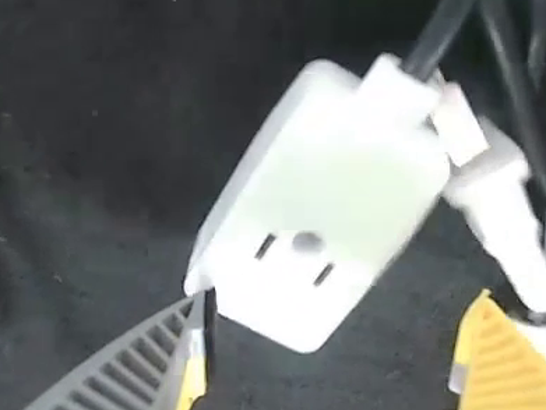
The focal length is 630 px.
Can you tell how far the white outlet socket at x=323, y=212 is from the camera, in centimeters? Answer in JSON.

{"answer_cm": 11.1}

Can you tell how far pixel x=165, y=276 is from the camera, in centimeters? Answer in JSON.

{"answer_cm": 13.8}

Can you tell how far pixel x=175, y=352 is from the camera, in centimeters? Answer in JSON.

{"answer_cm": 10.6}

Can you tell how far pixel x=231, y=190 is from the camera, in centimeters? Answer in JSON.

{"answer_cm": 11.9}

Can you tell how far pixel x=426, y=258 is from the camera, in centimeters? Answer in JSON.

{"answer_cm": 14.0}

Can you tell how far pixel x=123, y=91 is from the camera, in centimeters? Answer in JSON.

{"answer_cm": 12.0}

